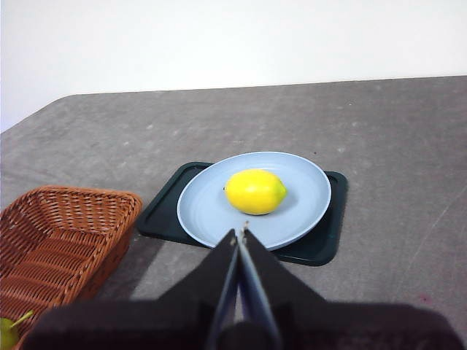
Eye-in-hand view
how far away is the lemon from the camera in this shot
38.5 cm.
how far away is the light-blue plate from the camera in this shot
44.2 cm.
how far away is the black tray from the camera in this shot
36.9 cm.
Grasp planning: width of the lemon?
6.6 cm.
